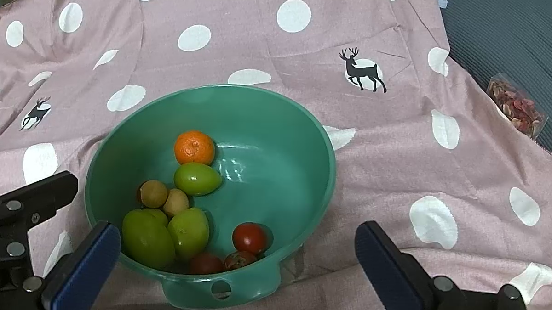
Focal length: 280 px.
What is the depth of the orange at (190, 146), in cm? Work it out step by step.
Real span ≈ 4.3 cm
Opposite edges: (174, 146), (214, 147)
Span in pixels = √((214 - 174)² + (147 - 146)²) = 40 px
Distance = focal length × real span / span in pixels = 280 × 4.3 / 40 = 30.1 cm
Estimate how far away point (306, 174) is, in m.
0.260
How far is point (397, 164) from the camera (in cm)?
30.3
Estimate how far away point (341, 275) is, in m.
0.197
